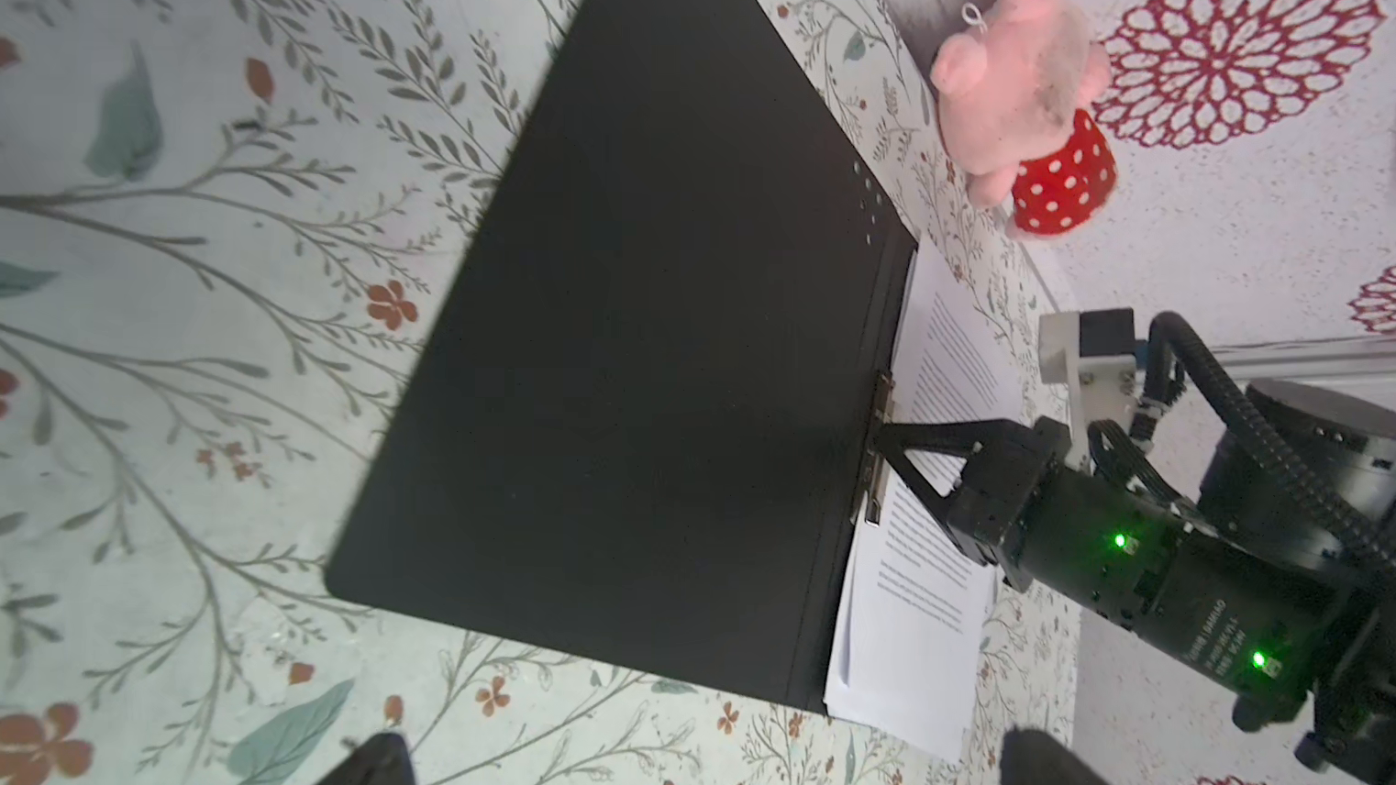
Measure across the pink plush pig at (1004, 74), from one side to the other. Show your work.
Actual span ≈ 10.8 cm
Edges: (963, 32), (1069, 140)
Span in the image = √((1069 - 963)² + (140 - 32)²) = 151 px
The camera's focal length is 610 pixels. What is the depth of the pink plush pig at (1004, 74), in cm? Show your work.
Distance = focal length × actual span / span in the image = 610 × 10.8 / 151 = 43.6 cm
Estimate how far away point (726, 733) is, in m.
0.294
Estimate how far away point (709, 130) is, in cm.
29.6
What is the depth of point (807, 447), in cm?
34.7
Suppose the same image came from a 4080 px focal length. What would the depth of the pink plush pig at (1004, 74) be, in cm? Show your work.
Distance = focal length × actual span / span in the image = 4080 × 10.8 / 151 = 291.8 cm
